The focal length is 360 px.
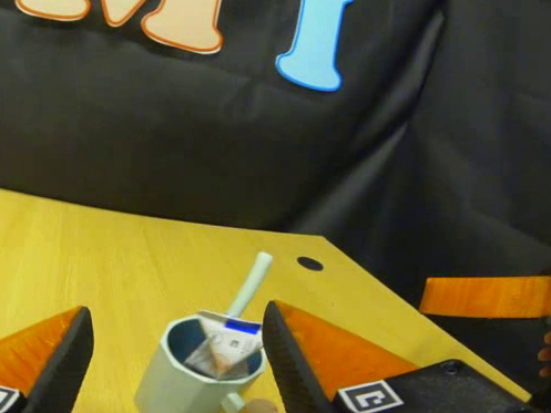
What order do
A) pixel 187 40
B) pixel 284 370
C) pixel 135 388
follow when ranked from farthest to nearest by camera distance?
pixel 187 40 > pixel 135 388 > pixel 284 370

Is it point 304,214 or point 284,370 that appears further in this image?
point 304,214

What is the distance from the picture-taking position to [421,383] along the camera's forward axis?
84 millimetres

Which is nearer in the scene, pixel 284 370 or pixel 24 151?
pixel 284 370

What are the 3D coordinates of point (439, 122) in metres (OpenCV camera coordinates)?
(0.443, -0.226, 0.843)

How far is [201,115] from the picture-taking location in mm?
586

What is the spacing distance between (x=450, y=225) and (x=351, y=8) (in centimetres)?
61.4

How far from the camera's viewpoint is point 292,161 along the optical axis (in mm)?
736

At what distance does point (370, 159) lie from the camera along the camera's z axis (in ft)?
2.945

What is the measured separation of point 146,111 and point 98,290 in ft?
1.106

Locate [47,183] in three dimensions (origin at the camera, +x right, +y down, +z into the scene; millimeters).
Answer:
(-373, -35, 497)

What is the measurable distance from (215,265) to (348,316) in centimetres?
23.2

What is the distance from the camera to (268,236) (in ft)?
2.449

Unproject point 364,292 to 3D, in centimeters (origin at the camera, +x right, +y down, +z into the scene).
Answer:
(17.0, 18.3, 63.4)

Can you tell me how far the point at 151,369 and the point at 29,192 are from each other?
44.6 centimetres

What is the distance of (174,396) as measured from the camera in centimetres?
21.0

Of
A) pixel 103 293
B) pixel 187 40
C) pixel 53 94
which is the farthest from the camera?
pixel 187 40

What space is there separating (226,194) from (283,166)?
136 mm

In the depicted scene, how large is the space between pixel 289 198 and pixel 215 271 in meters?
0.316

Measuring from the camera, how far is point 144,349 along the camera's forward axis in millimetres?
319

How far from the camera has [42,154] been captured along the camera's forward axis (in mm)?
470

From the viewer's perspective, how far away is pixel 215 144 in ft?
2.065

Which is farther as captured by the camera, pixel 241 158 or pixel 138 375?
pixel 241 158
